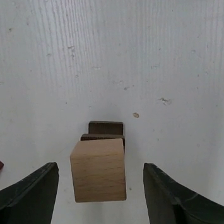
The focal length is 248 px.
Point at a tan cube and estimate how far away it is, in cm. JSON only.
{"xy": [98, 171], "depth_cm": 13.6}
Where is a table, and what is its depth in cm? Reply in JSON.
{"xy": [207, 62], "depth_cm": 20.2}
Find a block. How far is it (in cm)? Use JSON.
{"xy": [106, 129], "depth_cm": 21.0}
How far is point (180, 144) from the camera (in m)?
0.221
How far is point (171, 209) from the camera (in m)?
0.083
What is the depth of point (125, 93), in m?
0.211
